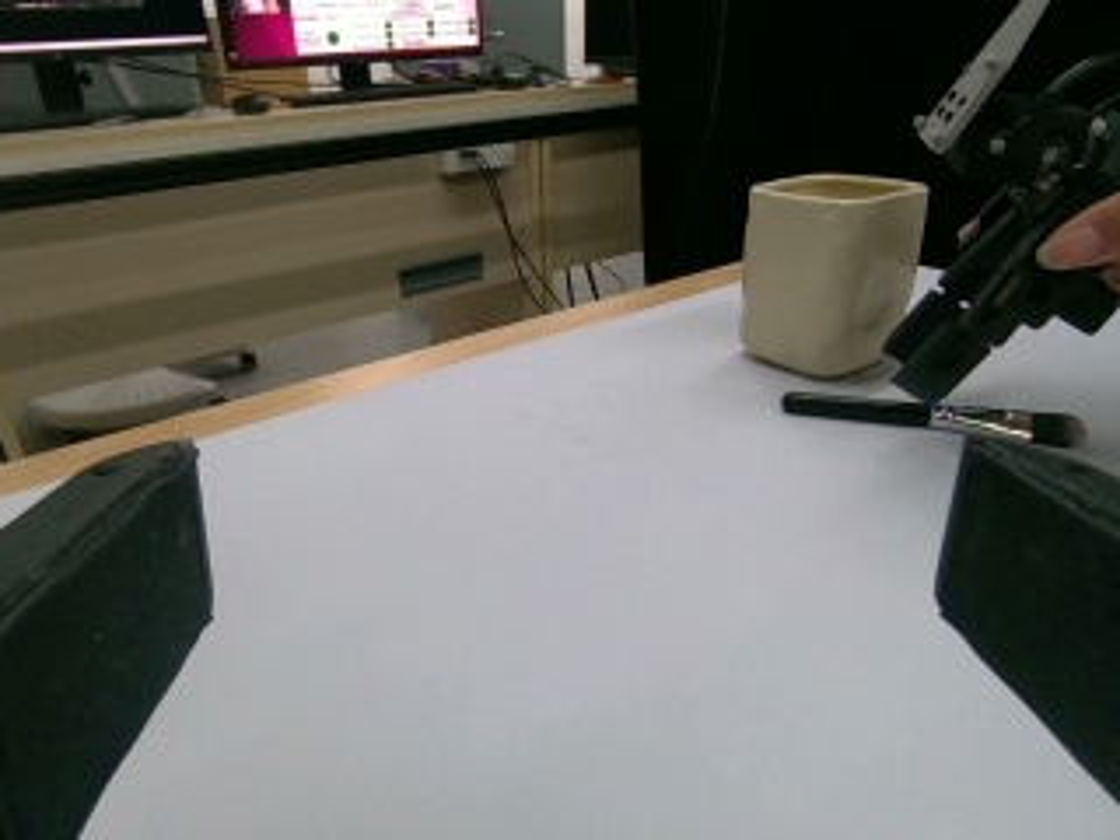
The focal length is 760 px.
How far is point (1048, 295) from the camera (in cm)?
32.3
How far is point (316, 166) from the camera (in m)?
1.139
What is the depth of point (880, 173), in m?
1.069
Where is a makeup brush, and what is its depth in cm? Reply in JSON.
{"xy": [950, 414], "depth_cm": 39.5}
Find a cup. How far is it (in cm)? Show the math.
Pixel: (831, 246)
Edges: (742, 265), (912, 284)
Apparent size = √((912 - 742)² + (284 - 265)²) = 171 px
Actual size ≈ 9.8 cm
Depth = focal length × actual size / apparent size = 760 × 9.8 / 171 = 43.6 cm
